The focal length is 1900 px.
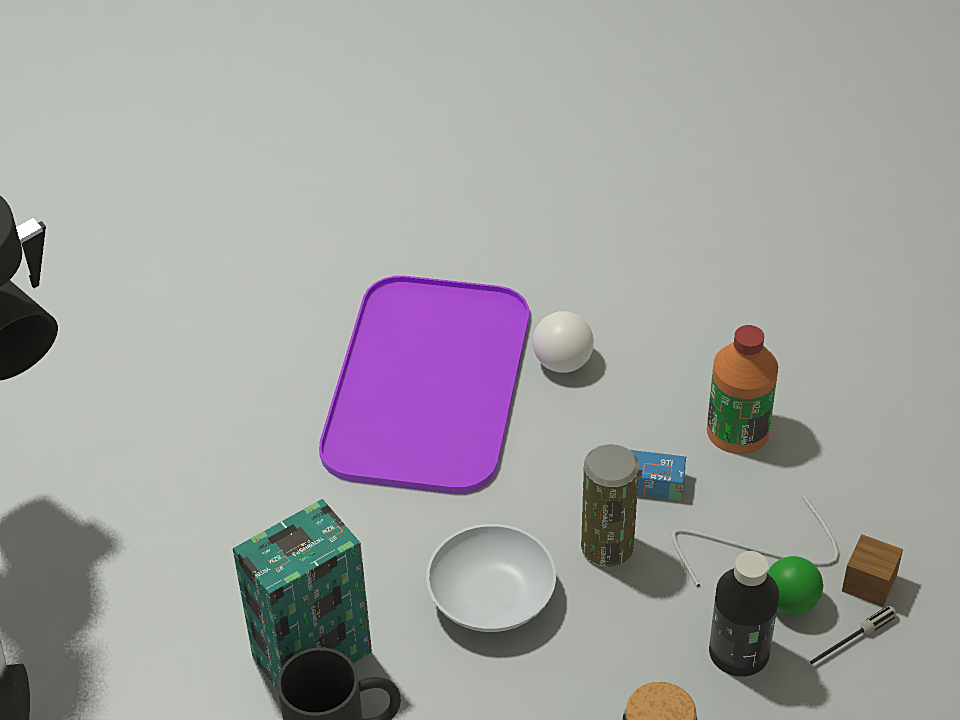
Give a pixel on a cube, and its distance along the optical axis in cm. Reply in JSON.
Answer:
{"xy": [872, 570], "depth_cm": 183.8}

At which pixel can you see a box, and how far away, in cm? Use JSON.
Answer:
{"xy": [303, 589], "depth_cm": 169.8}

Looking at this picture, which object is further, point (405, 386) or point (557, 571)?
point (405, 386)

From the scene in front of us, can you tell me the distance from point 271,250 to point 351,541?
1.989 ft

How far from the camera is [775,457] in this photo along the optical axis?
1.99 metres

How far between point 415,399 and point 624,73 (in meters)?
0.62

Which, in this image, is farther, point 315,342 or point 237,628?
point 315,342

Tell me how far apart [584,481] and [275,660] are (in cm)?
33.9

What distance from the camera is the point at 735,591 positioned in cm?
173.7

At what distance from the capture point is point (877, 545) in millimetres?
1859

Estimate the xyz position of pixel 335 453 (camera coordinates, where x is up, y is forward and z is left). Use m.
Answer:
(-0.099, 2.004, 0.153)

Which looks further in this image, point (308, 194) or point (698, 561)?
point (308, 194)

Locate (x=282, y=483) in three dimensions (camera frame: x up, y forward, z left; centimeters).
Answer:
(-12.9, 198.2, 20.6)

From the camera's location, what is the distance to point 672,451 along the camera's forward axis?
2.00 m

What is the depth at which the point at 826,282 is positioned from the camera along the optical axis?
2171mm

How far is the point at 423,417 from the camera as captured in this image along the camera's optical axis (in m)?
2.04

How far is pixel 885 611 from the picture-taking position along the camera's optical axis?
1841 mm

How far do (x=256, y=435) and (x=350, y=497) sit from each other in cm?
13.6

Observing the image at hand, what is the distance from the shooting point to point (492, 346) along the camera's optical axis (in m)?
2.11
